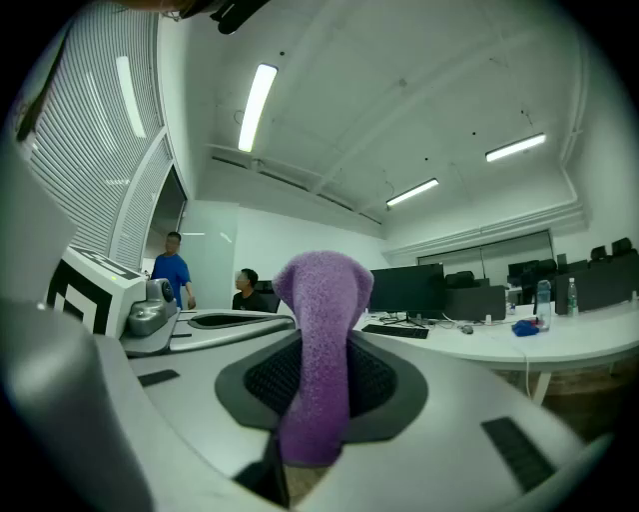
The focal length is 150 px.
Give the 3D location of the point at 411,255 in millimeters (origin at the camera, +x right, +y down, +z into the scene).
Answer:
(2517, -3, 3910)

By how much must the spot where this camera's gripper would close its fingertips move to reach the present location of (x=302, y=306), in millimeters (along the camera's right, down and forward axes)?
(-7, -18, -7)

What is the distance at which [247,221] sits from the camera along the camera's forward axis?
8.612ft

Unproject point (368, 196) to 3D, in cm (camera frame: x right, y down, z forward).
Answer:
(125.7, -161.8, 387.5)

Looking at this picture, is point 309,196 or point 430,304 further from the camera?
point 309,196

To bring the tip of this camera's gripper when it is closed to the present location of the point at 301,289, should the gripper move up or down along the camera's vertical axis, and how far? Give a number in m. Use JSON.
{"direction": "up", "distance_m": 0.029}

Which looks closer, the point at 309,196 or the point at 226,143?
the point at 226,143

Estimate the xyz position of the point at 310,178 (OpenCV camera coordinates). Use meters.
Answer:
(-0.314, -1.867, 3.407)

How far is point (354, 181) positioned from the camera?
3.38 m

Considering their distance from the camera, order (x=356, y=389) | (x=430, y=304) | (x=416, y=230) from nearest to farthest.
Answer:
(x=356, y=389) < (x=430, y=304) < (x=416, y=230)

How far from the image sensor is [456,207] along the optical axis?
278.6 cm

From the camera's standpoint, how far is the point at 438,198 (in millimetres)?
3165

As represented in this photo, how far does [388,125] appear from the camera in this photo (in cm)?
175.0

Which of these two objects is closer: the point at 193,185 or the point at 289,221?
the point at 193,185

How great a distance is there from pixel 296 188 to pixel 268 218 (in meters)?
1.10

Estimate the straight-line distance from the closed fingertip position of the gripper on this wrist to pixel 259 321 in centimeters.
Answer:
4.7

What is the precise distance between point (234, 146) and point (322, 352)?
3577mm

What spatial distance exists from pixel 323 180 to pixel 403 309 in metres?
3.05

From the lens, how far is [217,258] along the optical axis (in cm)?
215.4

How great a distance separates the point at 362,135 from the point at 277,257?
8.742 feet

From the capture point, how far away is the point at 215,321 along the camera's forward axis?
0.381 feet

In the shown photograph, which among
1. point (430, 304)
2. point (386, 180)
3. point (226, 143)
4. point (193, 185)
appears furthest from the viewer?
point (386, 180)

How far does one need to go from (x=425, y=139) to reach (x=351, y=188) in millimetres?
2023

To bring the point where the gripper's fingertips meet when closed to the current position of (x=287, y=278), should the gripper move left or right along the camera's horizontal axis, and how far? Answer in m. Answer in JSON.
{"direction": "left", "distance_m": 0.021}

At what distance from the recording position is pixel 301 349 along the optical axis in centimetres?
8.8

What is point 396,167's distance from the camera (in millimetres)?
2762

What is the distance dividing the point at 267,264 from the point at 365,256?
2.65m
